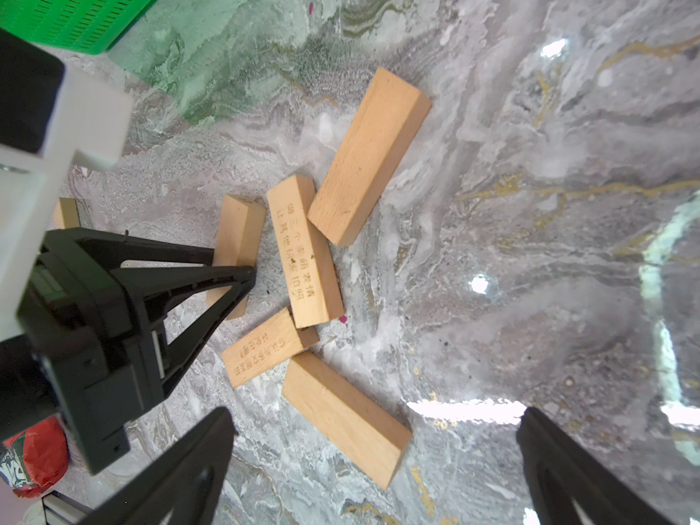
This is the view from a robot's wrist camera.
A grasp on the tan wood building block located at (393,108) requires a jaw opening of about 28 millimetres.
The distance between the lens and the tan wood building block located at (393,108) is 126 millimetres.
